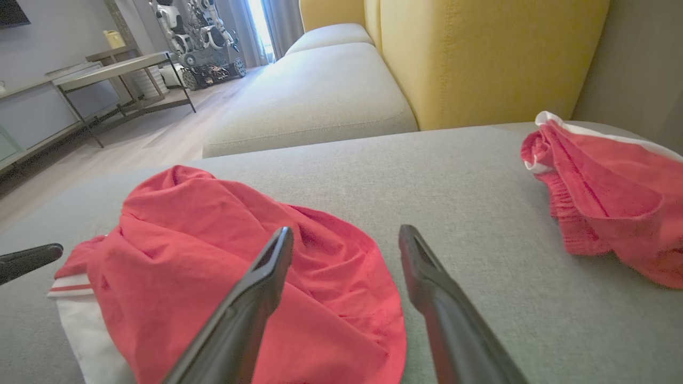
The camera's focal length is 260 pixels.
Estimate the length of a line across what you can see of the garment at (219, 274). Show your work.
Physical size ≈ 26.7 cm
Edges: (55, 274), (389, 274)
Size in the image = 389 - 55 = 334 px
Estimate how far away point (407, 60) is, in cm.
70.9
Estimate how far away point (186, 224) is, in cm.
19.3
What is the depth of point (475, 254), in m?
0.228
